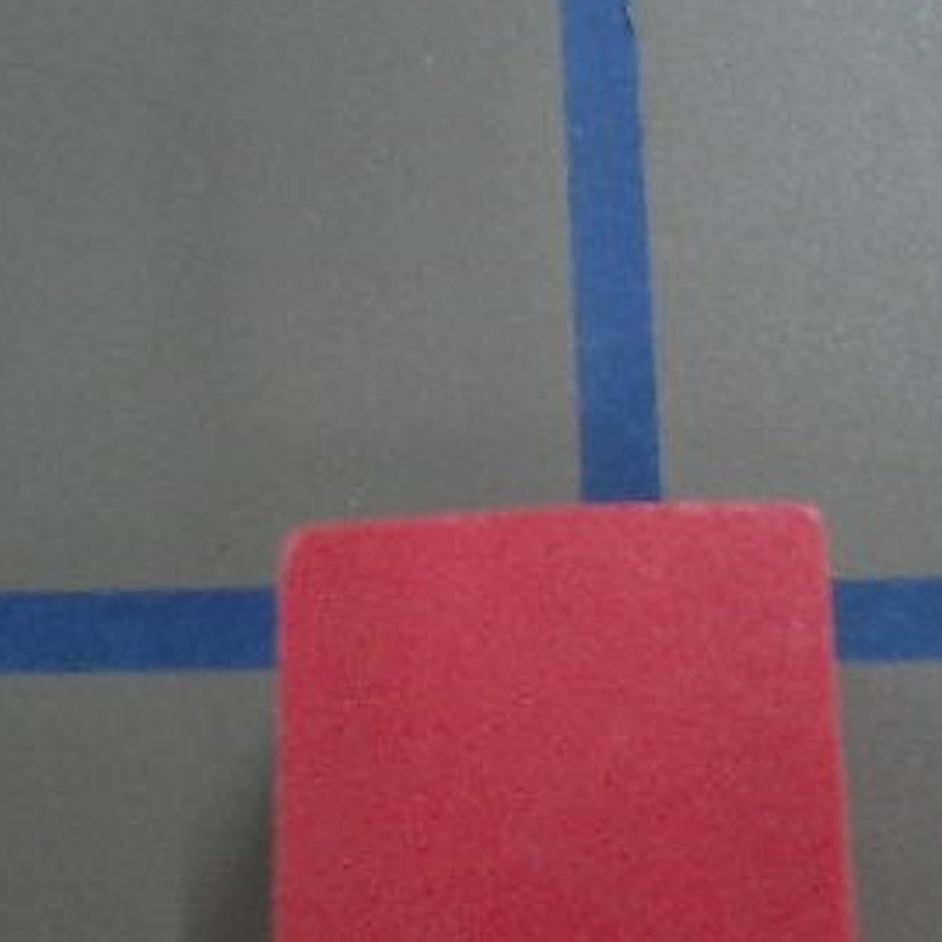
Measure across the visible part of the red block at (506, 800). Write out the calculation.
Actual size ≈ 5.0 cm
Opposite edges: (279, 811), (842, 786)
Size in pixels = √((842 − 279)² + (811 − 786)²) = 564 px
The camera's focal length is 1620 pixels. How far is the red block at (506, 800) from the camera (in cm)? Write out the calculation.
Depth = focal length × actual size ÷ size in pixels = 1620 × 5.0 ÷ 564 = 14.4 cm
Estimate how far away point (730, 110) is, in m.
0.21
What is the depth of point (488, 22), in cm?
21.8
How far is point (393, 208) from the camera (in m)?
0.21
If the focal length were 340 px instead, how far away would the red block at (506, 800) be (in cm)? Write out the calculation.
Depth = focal length × actual size ÷ size in pixels = 340 × 5.0 ÷ 564 = 3.0 cm
